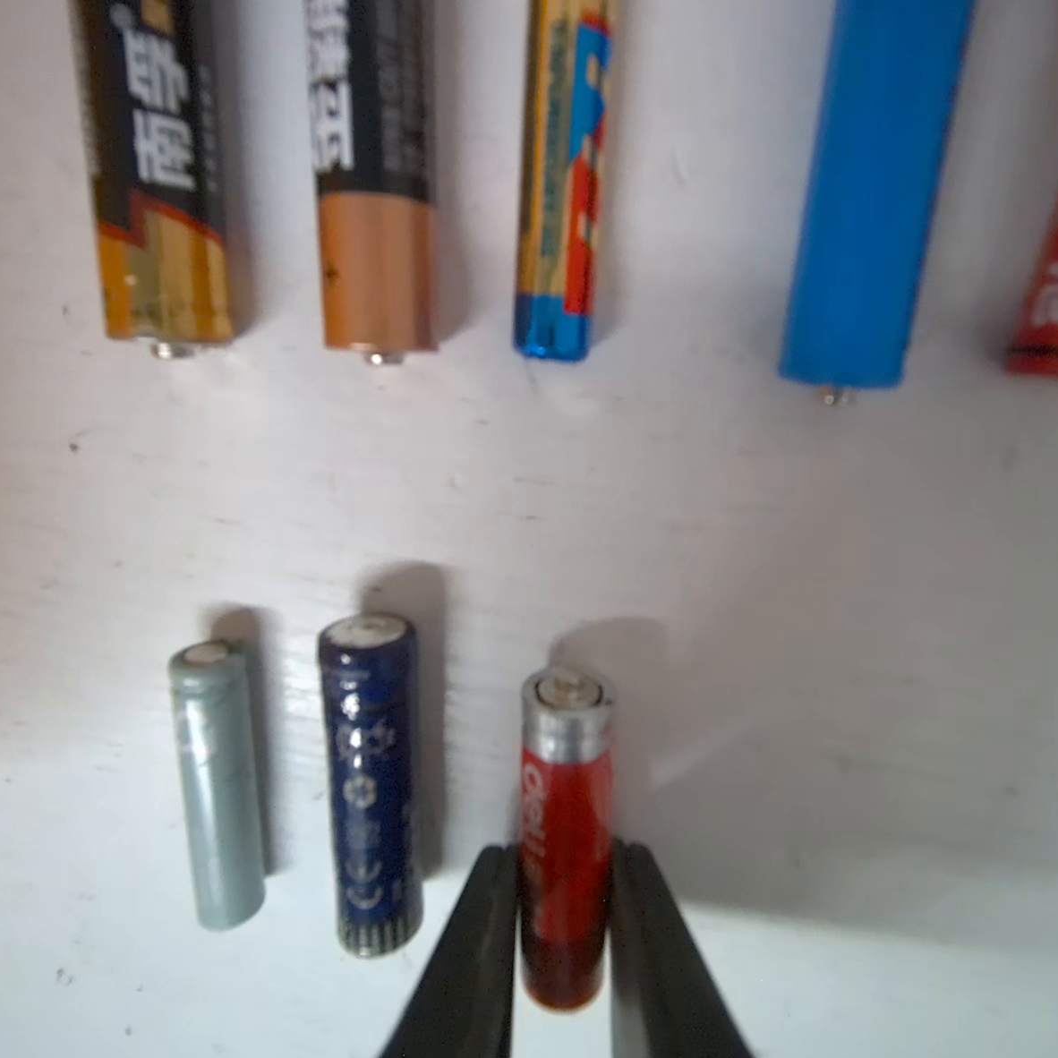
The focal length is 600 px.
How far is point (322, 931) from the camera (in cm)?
10.6
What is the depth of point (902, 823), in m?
0.093
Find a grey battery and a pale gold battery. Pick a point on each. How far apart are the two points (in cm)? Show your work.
Grey battery: at (211, 677), depth ≈ 8.6 cm
Pale gold battery: at (379, 229), depth ≈ 6.7 cm
Offset in the image plane ≈ 5.9 cm
Depth offset = 8.6 - 6.7 = 1.9 cm
Distance = √(offset in the image plane² + depth offset²) = √(5.9² + 1.9²) = 6.2 cm
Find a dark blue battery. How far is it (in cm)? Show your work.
Position in the image: (367, 651)
Opposite edges: (366, 615), (373, 956)
Size in pixels = √((373 - 366)² + (956 - 615)²) = 341 px
Real size ≈ 4.9 cm
Distance from the camera = focal length × real size / size in pixels = 600 × 4.9 / 341 = 8.6 cm
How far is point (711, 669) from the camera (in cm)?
8.9
